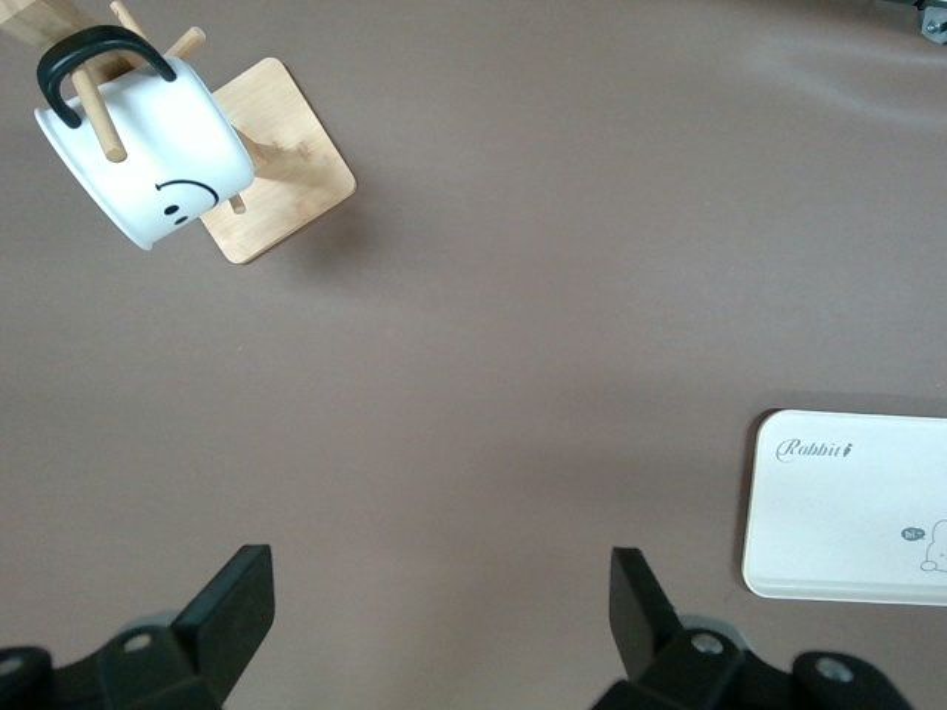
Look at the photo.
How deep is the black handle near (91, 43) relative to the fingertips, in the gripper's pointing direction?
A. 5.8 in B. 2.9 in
A.
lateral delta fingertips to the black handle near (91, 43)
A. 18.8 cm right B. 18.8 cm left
B.
